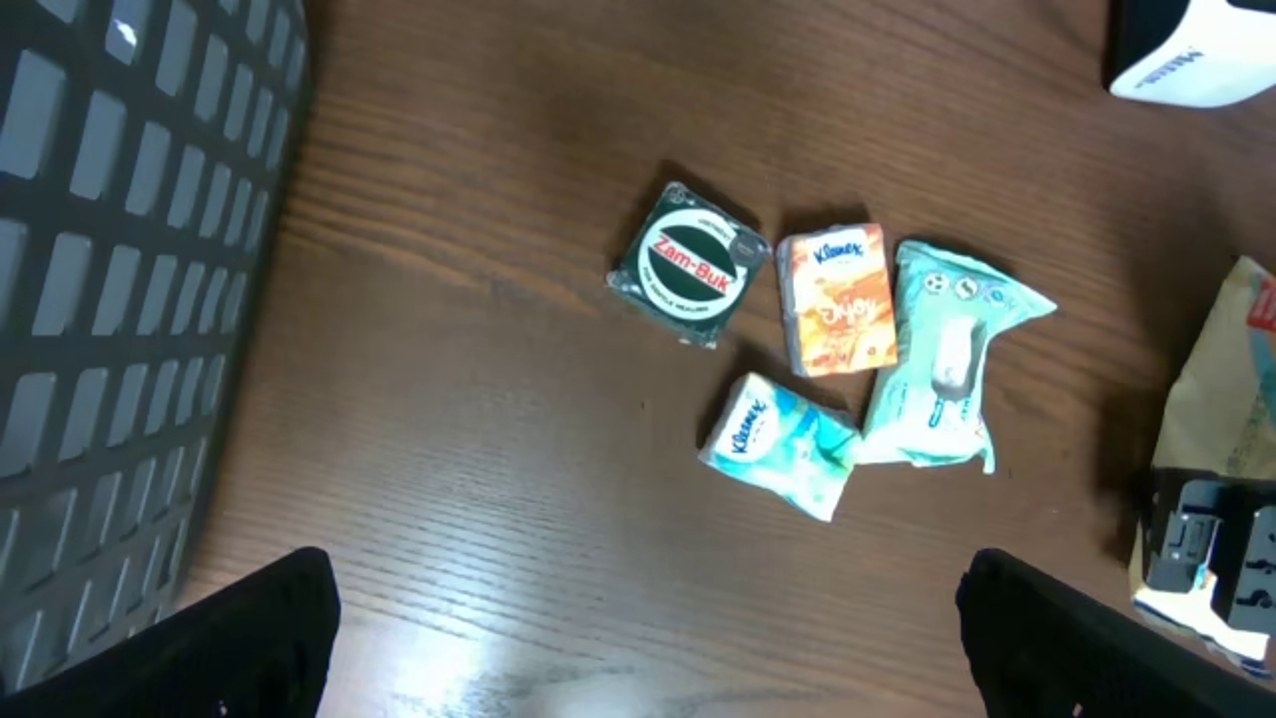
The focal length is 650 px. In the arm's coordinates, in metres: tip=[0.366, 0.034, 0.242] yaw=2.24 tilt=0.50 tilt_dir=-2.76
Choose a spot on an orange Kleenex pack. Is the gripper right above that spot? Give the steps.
Orange Kleenex pack: at (834, 282)
Going straight down, the gripper lands at: (567, 431)
Offset right in the picture: about 0.131 m
Offset up in the picture: about 0.079 m
Picture right, in the arm's axes = (cos(yaw), sin(yaw)) = (cos(2.24), sin(2.24)) = (-0.620, 0.784)
Picture up, in the arm's axes = (-sin(yaw), cos(yaw)) = (-0.784, -0.620)
Move = offset right * picture right + offset up * picture up = 0.131 * (-0.620, 0.784) + 0.079 * (-0.784, -0.620) = (-0.143, 0.054) m
Target = tip + move = (0.366, 0.034) + (-0.143, 0.054) = (0.223, 0.088) m
Length of the move = sqrt((-0.143)^2 + 0.054^2) = 0.153 m
Lined up (within 0.02 m)? 0.153 >= 0.02, so no
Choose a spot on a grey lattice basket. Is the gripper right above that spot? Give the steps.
Grey lattice basket: at (152, 86)
Going straight down, the gripper lands at: (567, 431)
Offset right in the picture: about -0.122 m
Offset up in the picture: about 0.108 m
Picture right, in the arm's axes = (cos(yaw), sin(yaw)) = (cos(2.24), sin(2.24)) = (-0.620, 0.784)
Picture up, in the arm's axes = (-sin(yaw), cos(yaw)) = (-0.784, -0.620)
Move = offset right * picture right + offset up * picture up = -0.122 * (-0.620, 0.784) + 0.108 * (-0.784, -0.620) = (-0.009, -0.163) m
Target = tip + move = (0.366, 0.034) + (-0.009, -0.163) = (0.357, -0.129) m
Length of the move = sqrt((-0.009)^2 + (-0.163)^2) = 0.163 m
Lined up (within 0.02 m)? 0.163 >= 0.02, so no
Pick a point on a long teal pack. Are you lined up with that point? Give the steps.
Long teal pack: at (963, 302)
Going straight down, the gripper lands at: (567, 431)
Offset right in the picture: about 0.201 m
Offset up in the picture: about 0.070 m
Picture right, in the arm's axes = (cos(yaw), sin(yaw)) = (cos(2.24), sin(2.24)) = (-0.620, 0.784)
Picture up, in the arm's axes = (-sin(yaw), cos(yaw)) = (-0.784, -0.620)
Move = offset right * picture right + offset up * picture up = 0.201 * (-0.620, 0.784) + 0.070 * (-0.784, -0.620) = (-0.180, 0.114) m
Target = tip + move = (0.366, 0.034) + (-0.180, 0.114) = (0.186, 0.148) m
Length of the move = sqrt((-0.180)^2 + 0.114^2) = 0.213 m
Lined up (within 0.02 m)? 0.213 >= 0.02, so no
